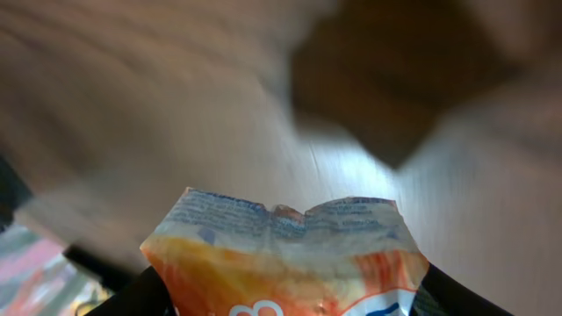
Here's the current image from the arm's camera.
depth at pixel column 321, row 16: 9 centimeters
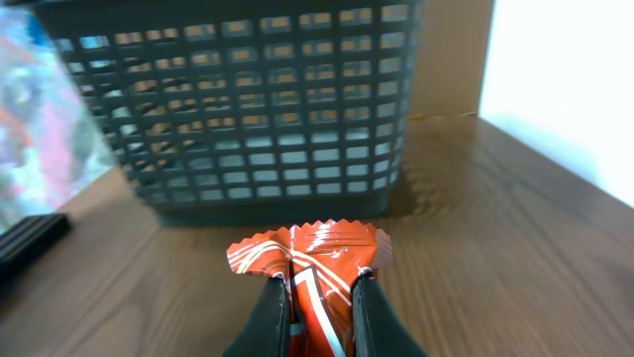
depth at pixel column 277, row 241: 10 centimeters
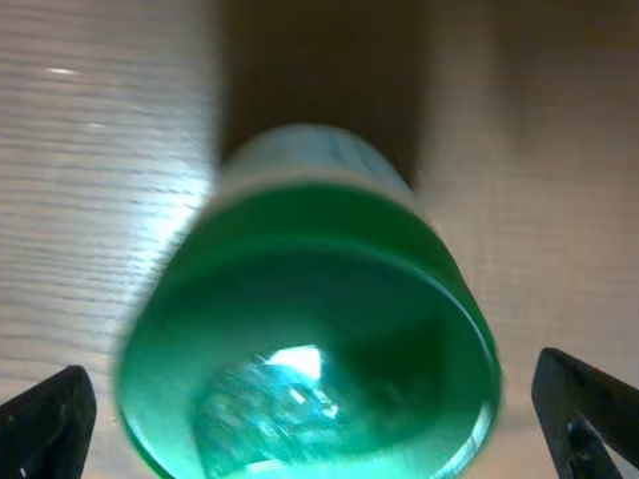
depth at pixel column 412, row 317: 7 centimeters
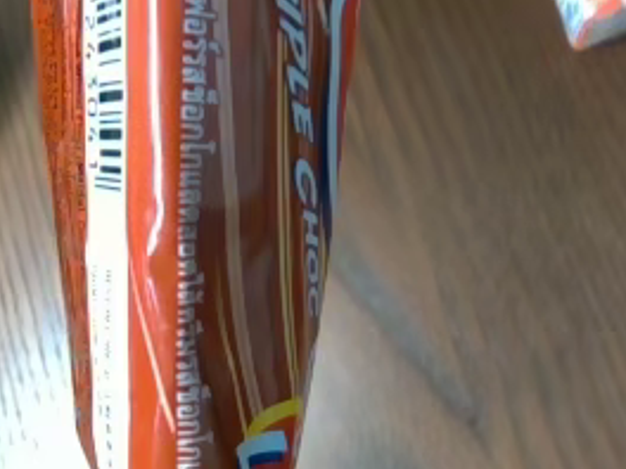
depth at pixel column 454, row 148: 29 centimeters
